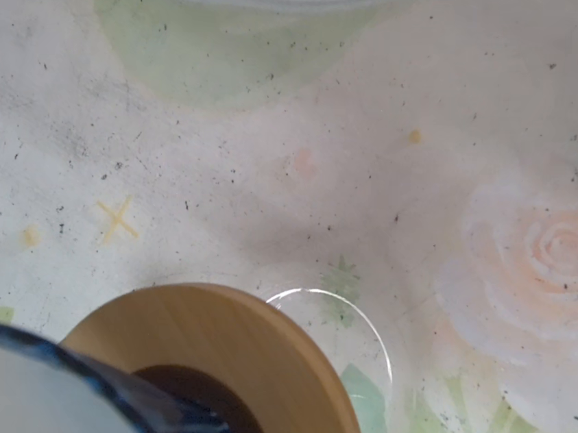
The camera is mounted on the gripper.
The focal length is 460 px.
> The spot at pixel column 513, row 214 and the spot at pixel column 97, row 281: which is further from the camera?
The spot at pixel column 97, row 281
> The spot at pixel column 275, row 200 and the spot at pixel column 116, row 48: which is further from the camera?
The spot at pixel column 116, row 48
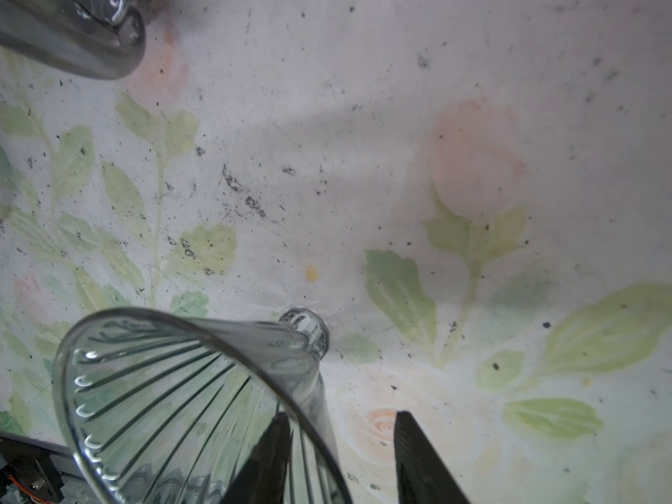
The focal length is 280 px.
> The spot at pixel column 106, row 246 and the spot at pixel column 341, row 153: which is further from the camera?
The spot at pixel column 106, row 246
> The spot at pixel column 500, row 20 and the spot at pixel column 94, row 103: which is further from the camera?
The spot at pixel column 94, row 103
